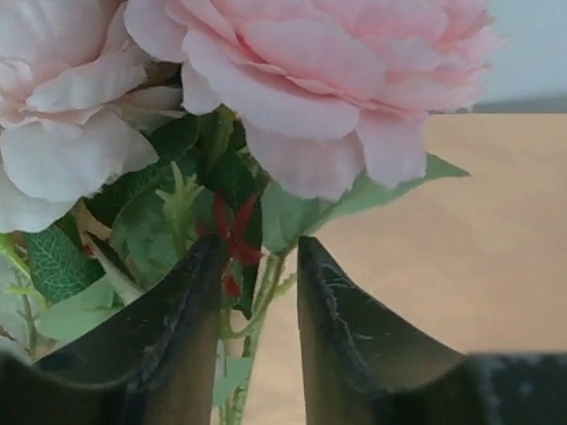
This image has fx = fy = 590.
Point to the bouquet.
(310, 41)
